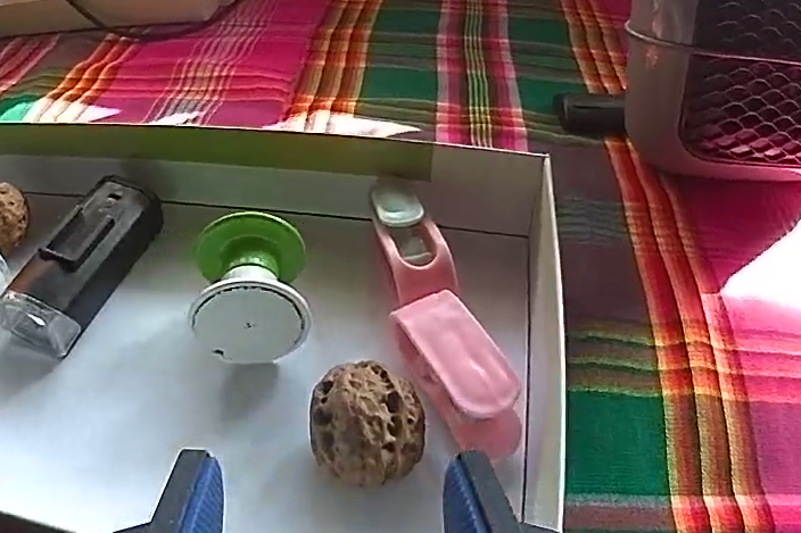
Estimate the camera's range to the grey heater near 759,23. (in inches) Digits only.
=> 8
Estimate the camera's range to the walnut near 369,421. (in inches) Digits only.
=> 6
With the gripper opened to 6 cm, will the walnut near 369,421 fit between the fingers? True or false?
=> True.
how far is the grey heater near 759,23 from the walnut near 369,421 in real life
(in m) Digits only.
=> 0.20
